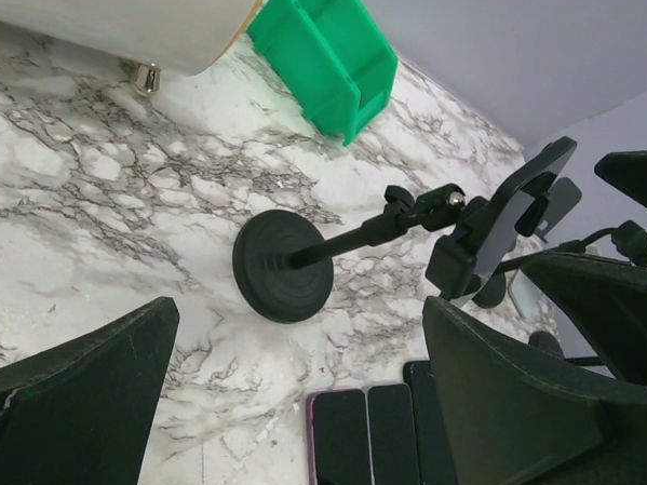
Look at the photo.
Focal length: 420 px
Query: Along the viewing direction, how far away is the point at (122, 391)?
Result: Approximately 4.2 inches
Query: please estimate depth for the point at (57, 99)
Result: Approximately 12.8 inches
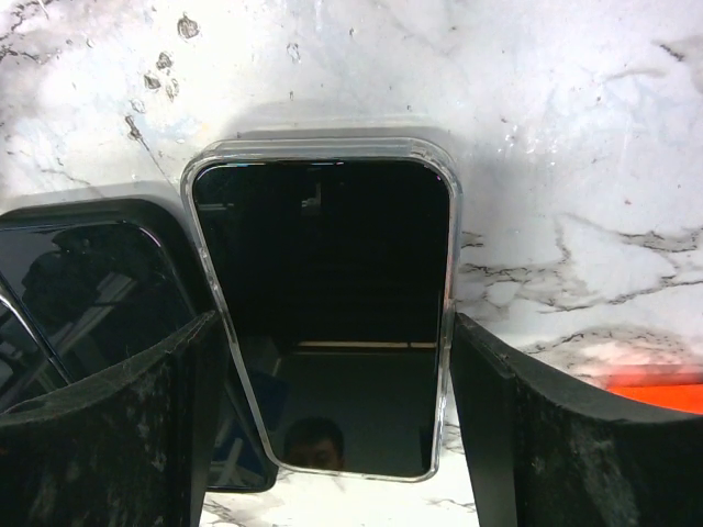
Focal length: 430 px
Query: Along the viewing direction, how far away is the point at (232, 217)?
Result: Approximately 4.9 inches
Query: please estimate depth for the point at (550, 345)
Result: Approximately 5.9 inches
